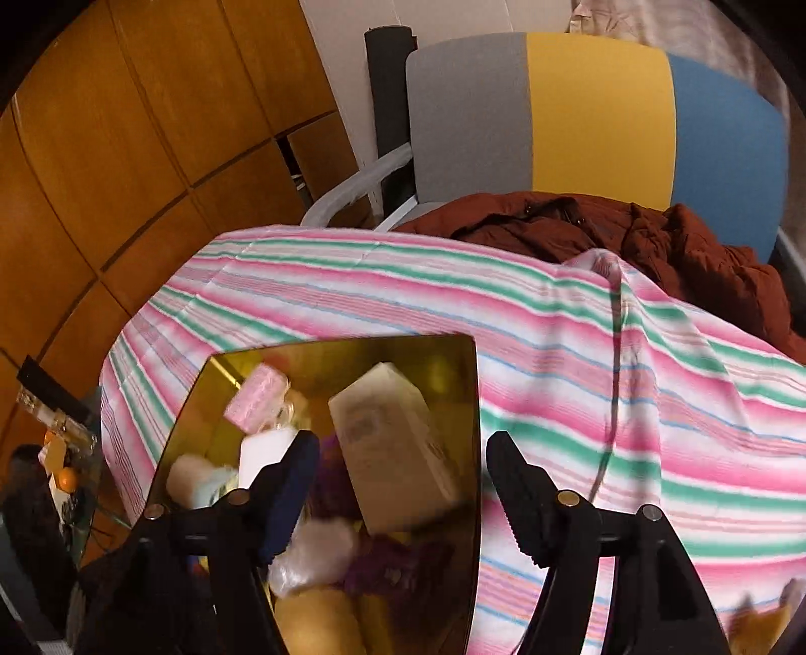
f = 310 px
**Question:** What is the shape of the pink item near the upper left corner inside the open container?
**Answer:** The pink item is roughly cylindrical.

**Question:** Need depth of the item at (x=255, y=398) from the camera. (Unit: centimeters)
**Answer:** about 26.2 cm

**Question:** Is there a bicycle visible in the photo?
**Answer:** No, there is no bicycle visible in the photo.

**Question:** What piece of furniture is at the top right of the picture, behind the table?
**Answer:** It is a chair with a multicoloured backrest.

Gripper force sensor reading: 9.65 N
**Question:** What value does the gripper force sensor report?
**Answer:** The gripper force sensor reports 9.65 N.

